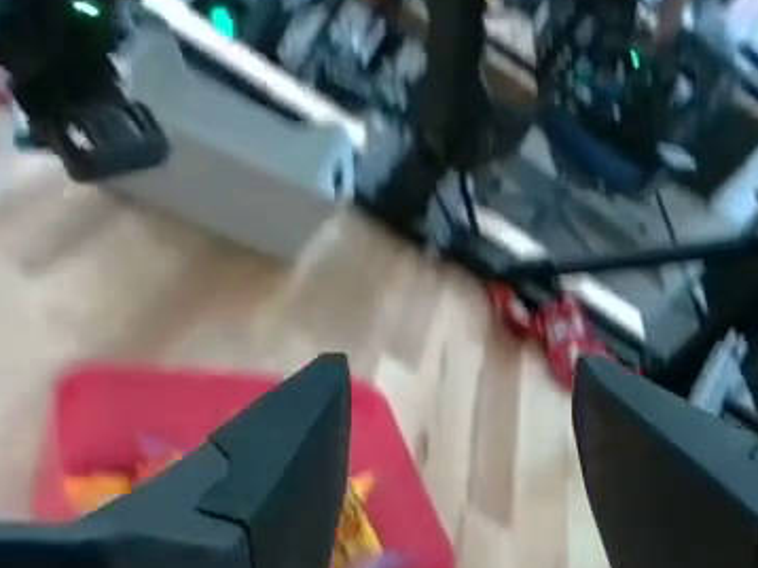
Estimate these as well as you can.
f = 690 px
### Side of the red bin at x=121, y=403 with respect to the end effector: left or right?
left

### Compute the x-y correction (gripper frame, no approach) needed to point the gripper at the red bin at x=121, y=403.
15.1 centimetres left, 12.1 centimetres down

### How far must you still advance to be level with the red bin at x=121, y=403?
about 19.7 centimetres

